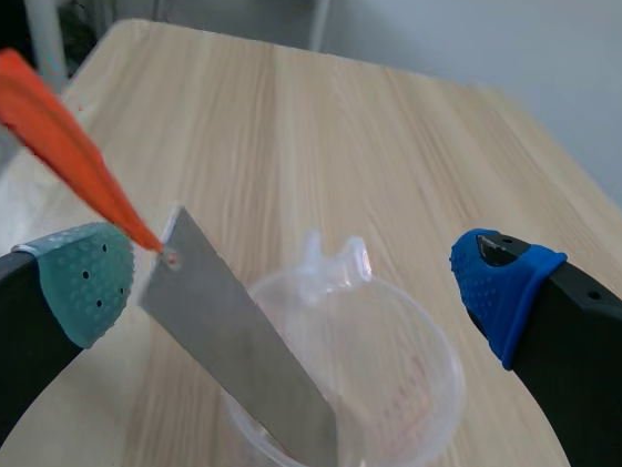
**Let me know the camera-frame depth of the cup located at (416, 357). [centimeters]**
28.0 cm

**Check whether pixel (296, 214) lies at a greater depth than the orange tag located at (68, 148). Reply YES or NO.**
YES

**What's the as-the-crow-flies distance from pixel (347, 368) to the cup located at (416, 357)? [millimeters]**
49 mm

